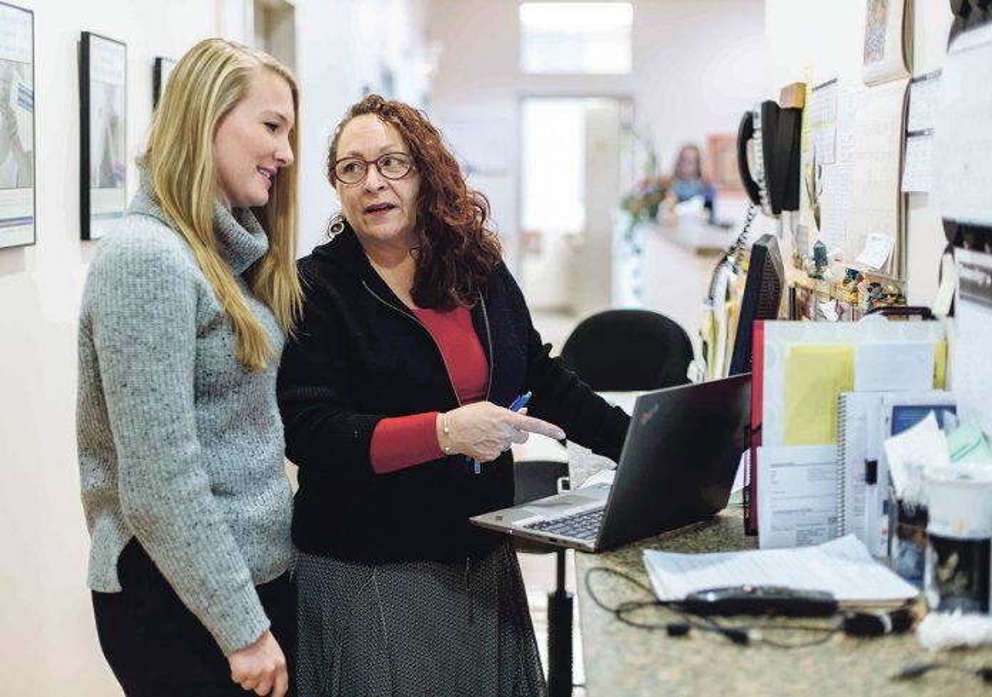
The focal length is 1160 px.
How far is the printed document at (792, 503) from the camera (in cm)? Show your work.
Edge pixels: (797, 445), (797, 547)
Actual size parallel to the image plane ≈ 13.8 cm
Apparent size = 547 − 445 = 102 px
Depth = focal length × actual size ÷ apparent size = 1160 × 13.8 ÷ 102 = 156.9 cm
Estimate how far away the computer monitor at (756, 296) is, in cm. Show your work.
Edge pixels: (771, 235), (746, 372)
Actual size parallel to the image plane ≈ 24.5 cm
Apparent size = √((771 − 746)² + (372 − 235)²) = 139 px
Depth = focal length × actual size ÷ apparent size = 1160 × 24.5 ÷ 139 = 204.5 cm
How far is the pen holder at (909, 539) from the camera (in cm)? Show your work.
Edge pixels: (913, 499), (911, 583)
Actual size parallel to the image plane ≈ 10.2 cm
Apparent size = √((913 − 911)² + (583 − 499)²) = 84 px
Depth = focal length × actual size ÷ apparent size = 1160 × 10.2 ÷ 84 = 140.9 cm
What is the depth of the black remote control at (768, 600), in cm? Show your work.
Edge pixels: (680, 600), (838, 602)
Actual size parallel to the image plane ≈ 18.2 cm
Apparent size = √((838 − 680)² + (602 − 600)²) = 158 px
Depth = focal length × actual size ÷ apparent size = 1160 × 18.2 ÷ 158 = 133.6 cm
